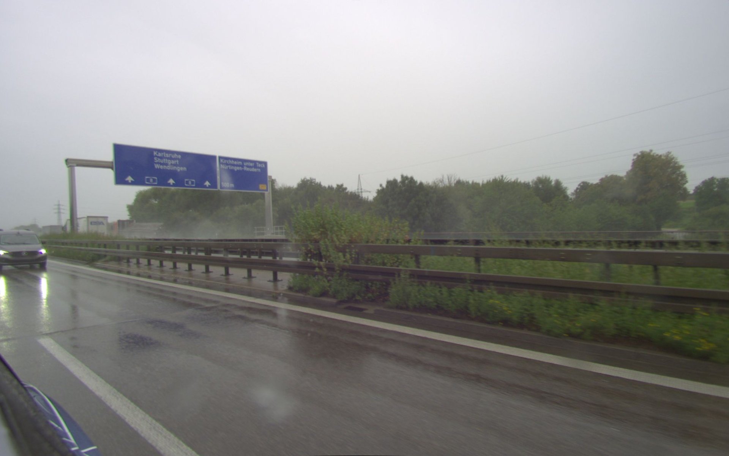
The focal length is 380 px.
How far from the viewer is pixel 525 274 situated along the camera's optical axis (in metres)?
6.25

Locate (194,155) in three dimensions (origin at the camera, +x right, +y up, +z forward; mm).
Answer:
(-17428, 7279, 40084)

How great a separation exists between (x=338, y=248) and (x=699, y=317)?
19.8 ft

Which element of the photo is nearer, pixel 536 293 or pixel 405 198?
pixel 536 293

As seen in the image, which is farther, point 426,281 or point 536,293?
point 426,281

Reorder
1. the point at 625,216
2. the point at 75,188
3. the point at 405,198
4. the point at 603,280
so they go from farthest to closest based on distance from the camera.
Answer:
the point at 625,216 > the point at 405,198 > the point at 75,188 > the point at 603,280

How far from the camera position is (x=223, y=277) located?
12.0 metres

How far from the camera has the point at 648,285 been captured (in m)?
4.81

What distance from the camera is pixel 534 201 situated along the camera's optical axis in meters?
47.1

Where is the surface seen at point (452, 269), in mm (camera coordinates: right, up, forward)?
(1651, -730, 6690)

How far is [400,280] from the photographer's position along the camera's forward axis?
7075 mm

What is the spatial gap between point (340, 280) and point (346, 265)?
2.03 m

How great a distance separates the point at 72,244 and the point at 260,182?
75.6 feet

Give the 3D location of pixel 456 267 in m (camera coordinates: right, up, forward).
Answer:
(1.72, -0.69, 6.63)

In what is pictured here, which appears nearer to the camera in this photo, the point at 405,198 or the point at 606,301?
the point at 606,301

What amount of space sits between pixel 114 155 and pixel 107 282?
92.4 ft

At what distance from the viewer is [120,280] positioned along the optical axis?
12772mm

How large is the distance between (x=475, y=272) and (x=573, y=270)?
6.14 feet

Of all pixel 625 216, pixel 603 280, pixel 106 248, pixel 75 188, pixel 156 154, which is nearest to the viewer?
pixel 603 280

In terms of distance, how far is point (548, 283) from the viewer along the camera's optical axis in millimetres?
5592

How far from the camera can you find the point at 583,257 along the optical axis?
5.45 meters

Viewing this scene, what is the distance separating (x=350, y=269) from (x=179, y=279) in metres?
7.20

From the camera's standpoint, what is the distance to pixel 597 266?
6.15m
